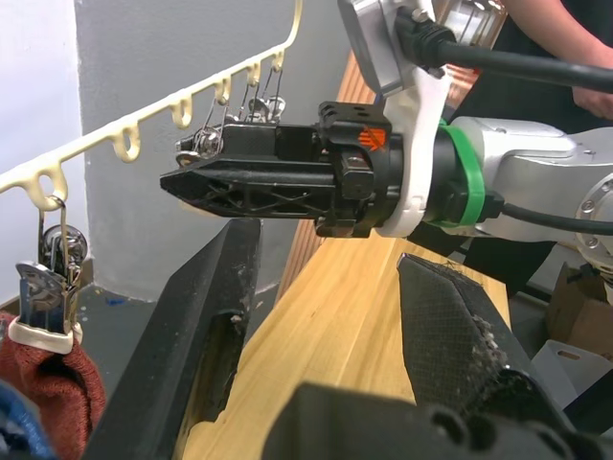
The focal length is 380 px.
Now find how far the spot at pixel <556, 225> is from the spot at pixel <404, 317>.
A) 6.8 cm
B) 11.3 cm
B) 11.3 cm
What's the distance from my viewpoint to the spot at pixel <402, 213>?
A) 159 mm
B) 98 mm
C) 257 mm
A) 159 mm
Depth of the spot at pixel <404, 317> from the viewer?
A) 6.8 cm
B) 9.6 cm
B) 9.6 cm
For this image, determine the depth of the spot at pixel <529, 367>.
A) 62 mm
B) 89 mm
A) 62 mm
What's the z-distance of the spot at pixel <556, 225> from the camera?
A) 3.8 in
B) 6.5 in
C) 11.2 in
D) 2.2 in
B) 6.5 in
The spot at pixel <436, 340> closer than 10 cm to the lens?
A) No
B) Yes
B) Yes
